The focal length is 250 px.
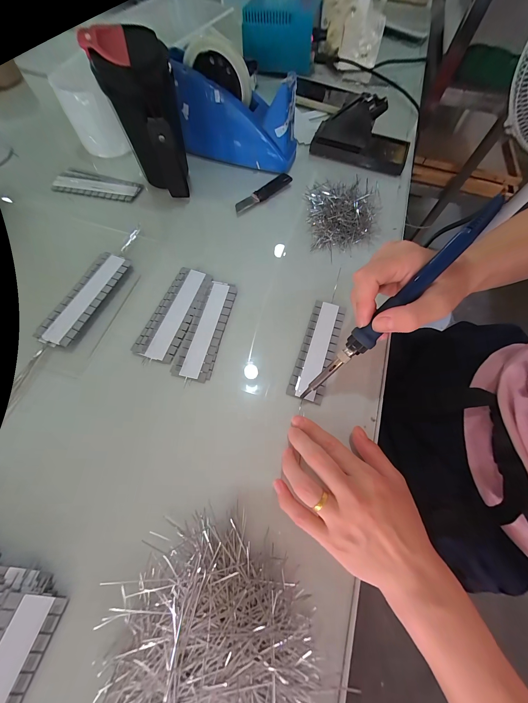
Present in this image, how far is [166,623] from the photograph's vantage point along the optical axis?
18.6 cm

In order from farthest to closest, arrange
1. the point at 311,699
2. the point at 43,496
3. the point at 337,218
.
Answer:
1. the point at 337,218
2. the point at 43,496
3. the point at 311,699

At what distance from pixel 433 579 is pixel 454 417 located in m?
0.186

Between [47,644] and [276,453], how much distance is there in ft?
0.709

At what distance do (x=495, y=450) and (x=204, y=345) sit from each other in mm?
349

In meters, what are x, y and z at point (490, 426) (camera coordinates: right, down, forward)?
(0.262, 0.086, 0.289)

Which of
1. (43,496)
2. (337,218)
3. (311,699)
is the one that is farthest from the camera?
(337,218)

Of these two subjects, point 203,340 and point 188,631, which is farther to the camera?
point 203,340

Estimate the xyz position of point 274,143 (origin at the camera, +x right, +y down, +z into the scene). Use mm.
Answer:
(16, -320, 386)

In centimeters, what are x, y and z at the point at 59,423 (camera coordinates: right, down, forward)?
(-20.7, 7.3, 25.4)

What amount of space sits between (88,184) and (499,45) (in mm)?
1090

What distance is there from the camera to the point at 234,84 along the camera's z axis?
0.362 m

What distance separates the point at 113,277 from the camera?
0.305 m

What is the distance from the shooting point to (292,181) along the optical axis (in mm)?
397

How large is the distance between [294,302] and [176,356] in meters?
0.155

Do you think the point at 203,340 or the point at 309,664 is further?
the point at 203,340

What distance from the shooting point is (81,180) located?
1.242 ft

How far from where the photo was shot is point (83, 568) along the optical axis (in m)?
0.206

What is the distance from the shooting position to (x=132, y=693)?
0.569 ft

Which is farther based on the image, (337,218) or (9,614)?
(337,218)

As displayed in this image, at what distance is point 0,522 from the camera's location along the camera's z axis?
0.214m

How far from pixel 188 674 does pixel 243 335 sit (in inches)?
10.80

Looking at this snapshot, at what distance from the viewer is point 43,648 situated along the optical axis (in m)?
0.182
